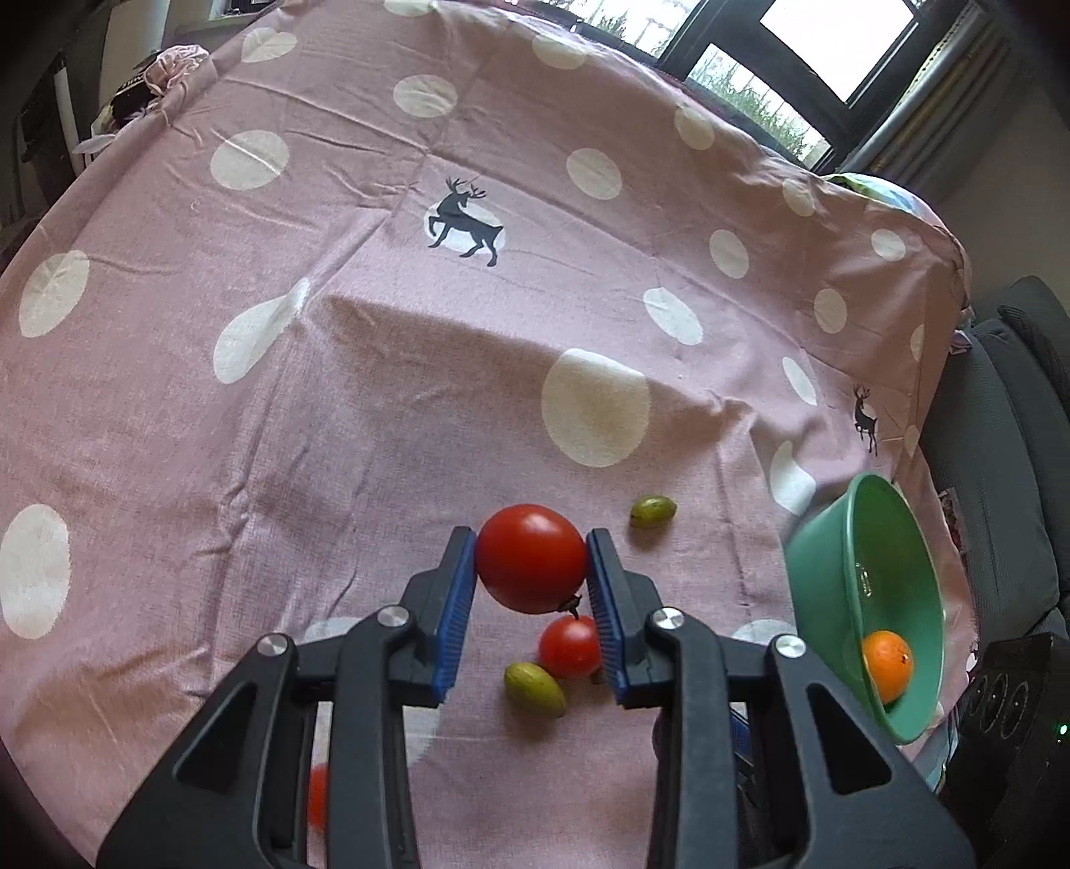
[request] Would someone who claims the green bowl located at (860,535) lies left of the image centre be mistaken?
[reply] yes
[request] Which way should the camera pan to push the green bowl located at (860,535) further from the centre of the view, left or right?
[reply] left
